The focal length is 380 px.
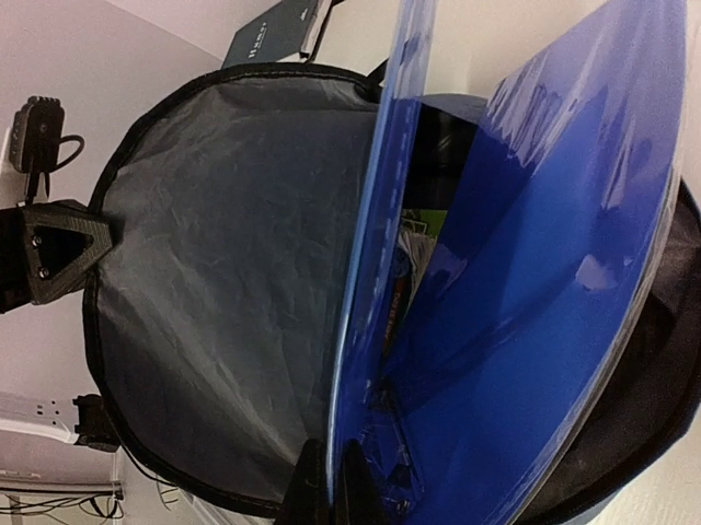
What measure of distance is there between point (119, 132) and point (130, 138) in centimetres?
59.9

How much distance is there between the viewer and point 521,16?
281mm

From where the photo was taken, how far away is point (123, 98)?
660 millimetres

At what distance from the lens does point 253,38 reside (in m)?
0.595

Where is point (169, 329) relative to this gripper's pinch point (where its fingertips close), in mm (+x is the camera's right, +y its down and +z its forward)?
(-103, -13, 107)

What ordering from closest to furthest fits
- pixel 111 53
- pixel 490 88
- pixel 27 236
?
1. pixel 27 236
2. pixel 490 88
3. pixel 111 53

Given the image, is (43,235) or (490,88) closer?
(43,235)

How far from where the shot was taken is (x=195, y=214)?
0.687ft

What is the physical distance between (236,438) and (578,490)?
7.10 inches

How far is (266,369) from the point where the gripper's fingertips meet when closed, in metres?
0.109

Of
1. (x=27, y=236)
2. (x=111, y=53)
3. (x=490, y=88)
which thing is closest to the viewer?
(x=27, y=236)

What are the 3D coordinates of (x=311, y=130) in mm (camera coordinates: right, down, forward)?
(-18, -79, 215)

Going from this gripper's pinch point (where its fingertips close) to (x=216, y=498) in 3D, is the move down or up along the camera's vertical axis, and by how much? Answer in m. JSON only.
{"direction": "down", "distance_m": 0.084}

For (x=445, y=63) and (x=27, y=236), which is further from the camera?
(x=445, y=63)

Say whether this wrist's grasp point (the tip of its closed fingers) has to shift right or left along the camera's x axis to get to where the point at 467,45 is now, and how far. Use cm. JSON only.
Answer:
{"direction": "right", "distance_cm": 12.2}

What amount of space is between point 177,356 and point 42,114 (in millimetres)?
195

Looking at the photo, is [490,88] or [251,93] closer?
[251,93]

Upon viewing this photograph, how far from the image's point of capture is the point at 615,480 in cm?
12.2

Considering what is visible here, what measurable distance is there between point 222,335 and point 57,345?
663 millimetres

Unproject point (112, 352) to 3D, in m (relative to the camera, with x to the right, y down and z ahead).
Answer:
(-0.143, 0.056, 0.200)

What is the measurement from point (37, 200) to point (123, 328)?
4.67 inches

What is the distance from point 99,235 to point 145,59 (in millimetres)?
713

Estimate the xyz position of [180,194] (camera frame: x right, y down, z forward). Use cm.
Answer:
(-9.8, -4.2, 21.0)

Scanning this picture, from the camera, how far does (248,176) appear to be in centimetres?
21.3

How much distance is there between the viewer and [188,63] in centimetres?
75.8

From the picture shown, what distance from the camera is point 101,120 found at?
633mm

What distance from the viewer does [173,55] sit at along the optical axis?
72.5cm
